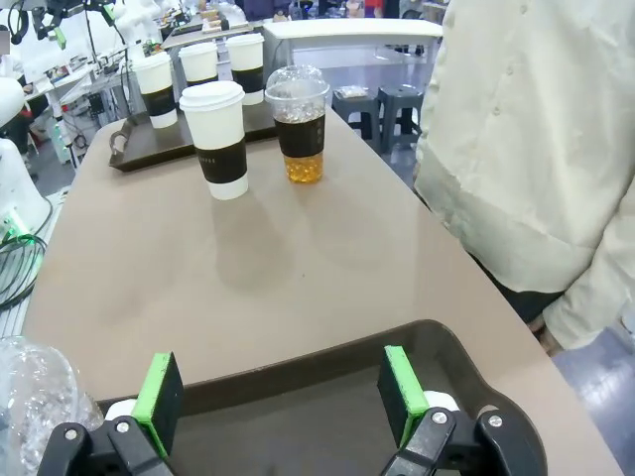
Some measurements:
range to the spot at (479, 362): 32 centimetres
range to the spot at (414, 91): 221 centimetres
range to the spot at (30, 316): 37 centimetres
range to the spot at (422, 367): 32 centimetres
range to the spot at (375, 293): 39 centimetres
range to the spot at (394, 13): 443 centimetres
